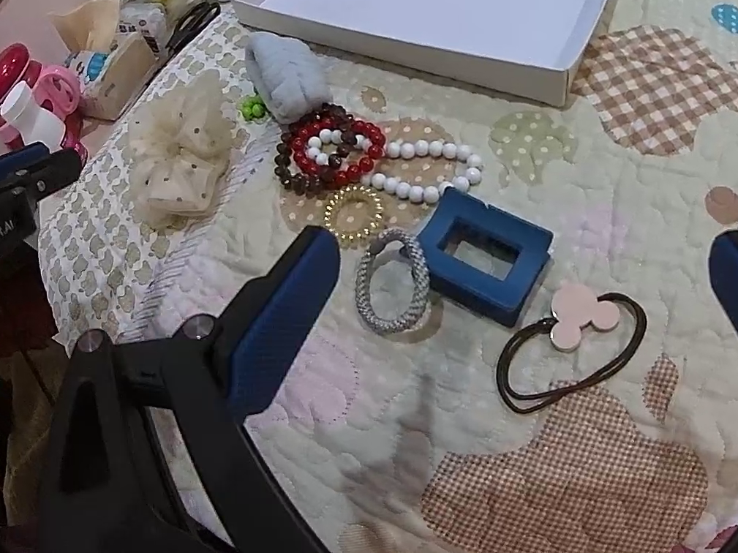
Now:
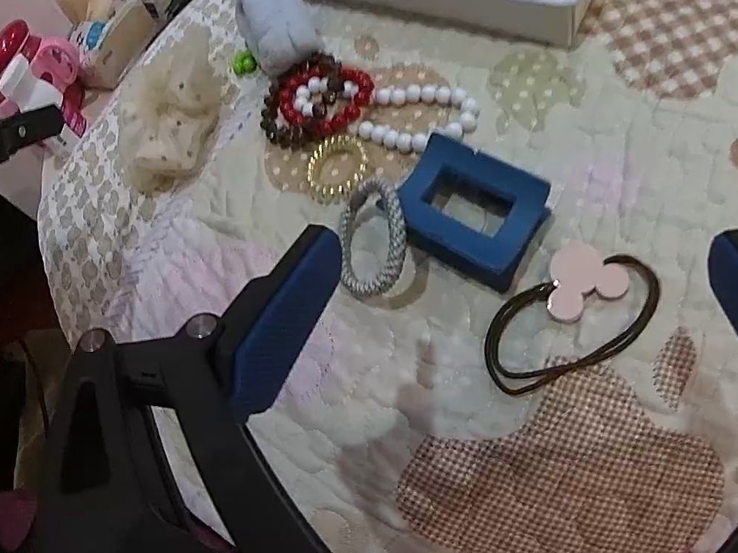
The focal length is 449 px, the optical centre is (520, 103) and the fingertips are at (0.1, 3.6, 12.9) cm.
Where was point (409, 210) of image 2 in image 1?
[428, 256]
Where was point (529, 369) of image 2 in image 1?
[536, 391]
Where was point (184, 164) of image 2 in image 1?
[199, 206]
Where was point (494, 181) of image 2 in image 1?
[502, 231]
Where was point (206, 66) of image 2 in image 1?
[217, 112]
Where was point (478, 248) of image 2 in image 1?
[490, 289]
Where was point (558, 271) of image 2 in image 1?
[558, 307]
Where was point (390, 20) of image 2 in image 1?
[395, 75]
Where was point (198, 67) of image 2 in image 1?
[212, 113]
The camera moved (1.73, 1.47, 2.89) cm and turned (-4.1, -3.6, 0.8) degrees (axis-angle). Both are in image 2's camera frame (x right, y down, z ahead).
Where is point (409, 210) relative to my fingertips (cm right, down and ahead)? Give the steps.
Same point in image 1: (428, 256)
Lens distortion: small
Without the rotation = (428, 256) rotated by (4.1, 3.6, -0.8) degrees = (461, 221)
Shift in x = 461 - 409 = 52 px
Pixels from centre = 461 - 520 = -59 px
Depth = (focal length * move right - pixels from centre * move ahead) / shift = (449 * 1.73 - (-59) * 2.89) / 52 = (776.77 - (-170.51)) / 52 = 947.28 / 52 = 18.2 cm
Right of the camera: about -4.7 cm
Down from the camera: about 4.5 cm
Offset = (right, down, depth) - fingertips = (-4.7, 4.5, 18.2) - (0.1, 3.6, 12.9) = (-4.8, 0.9, 5.3) cm
Between the fingers? no
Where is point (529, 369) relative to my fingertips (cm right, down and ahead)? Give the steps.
Same point in image 1: (536, 391)
Lens distortion: large, but it has little effect on this depth
Without the rotation = (536, 391) rotated by (4.1, 3.6, -0.8) degrees = (567, 348)
Shift in x = 567 - 529 = 38 px
Pixels from centre = 567 - 520 = 47 px
Depth = (focal length * move right - pixels from centre * move ahead) / shift = (449 * 1.73 - 47 * 2.89) / 38 = (776.77 - 135.83) / 38 = 640.94 / 38 = 16.9 cm
Right of the camera: about 0.4 cm
Down from the camera: about 11.4 cm
Offset = (right, down, depth) - fingertips = (0.4, 11.4, 16.9) - (0.1, 3.6, 12.9) = (0.3, 7.8, 4.0) cm
Between the fingers? no
